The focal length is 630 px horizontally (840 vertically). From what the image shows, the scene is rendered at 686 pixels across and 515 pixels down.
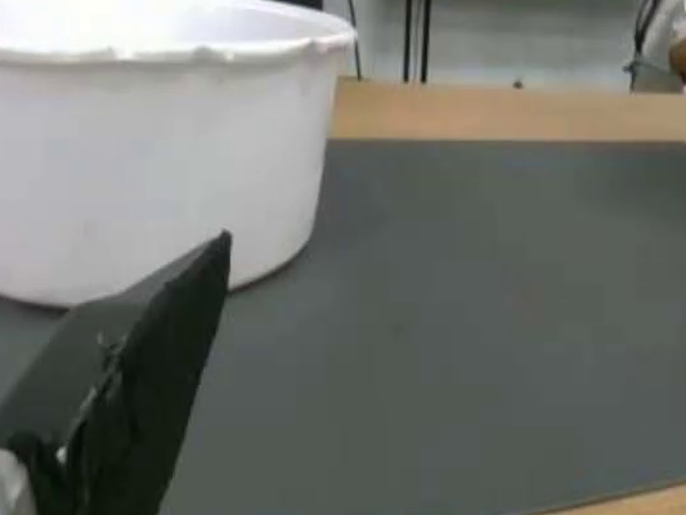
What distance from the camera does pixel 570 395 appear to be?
0.272 m

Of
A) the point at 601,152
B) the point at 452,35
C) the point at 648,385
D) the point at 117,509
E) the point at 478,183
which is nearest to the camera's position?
the point at 117,509

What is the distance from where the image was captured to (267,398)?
26.5 cm

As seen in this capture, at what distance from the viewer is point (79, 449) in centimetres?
8.3

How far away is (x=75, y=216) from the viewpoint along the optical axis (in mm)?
292

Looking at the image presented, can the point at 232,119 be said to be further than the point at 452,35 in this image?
No

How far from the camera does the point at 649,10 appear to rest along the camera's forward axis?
2.192m

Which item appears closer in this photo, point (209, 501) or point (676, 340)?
point (209, 501)

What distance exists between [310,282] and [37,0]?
0.788 ft

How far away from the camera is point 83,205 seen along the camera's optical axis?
290 mm

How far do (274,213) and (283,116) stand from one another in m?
0.040

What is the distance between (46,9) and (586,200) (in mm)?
398

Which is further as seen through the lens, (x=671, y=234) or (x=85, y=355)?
(x=671, y=234)

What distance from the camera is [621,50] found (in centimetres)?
321.4

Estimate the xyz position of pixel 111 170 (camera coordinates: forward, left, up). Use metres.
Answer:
(0.285, 0.099, 0.028)

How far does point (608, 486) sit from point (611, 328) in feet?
0.353

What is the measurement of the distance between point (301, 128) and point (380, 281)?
0.078 m

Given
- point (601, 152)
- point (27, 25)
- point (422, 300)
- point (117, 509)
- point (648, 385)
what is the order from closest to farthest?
point (117, 509)
point (648, 385)
point (422, 300)
point (27, 25)
point (601, 152)

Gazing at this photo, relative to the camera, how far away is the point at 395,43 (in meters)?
3.018

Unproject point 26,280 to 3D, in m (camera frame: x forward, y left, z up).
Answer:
(0.307, 0.145, -0.008)

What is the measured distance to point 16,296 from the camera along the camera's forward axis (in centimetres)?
31.2

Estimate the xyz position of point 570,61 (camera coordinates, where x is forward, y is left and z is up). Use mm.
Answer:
(3180, -1207, 782)

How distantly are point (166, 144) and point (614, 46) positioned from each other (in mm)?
3390
